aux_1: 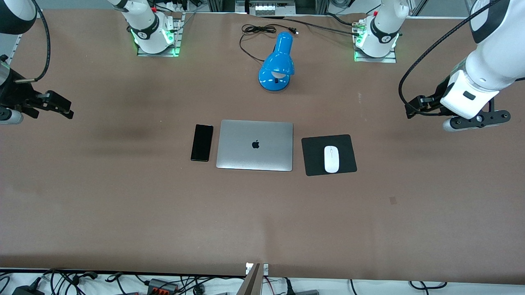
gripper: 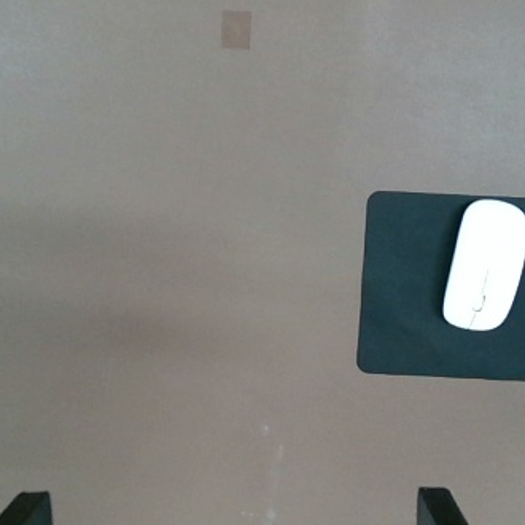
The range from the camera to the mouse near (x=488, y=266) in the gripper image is 52 cm.
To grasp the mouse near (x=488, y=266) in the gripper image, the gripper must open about 6 cm.
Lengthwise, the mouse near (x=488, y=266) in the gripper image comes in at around 11 cm.
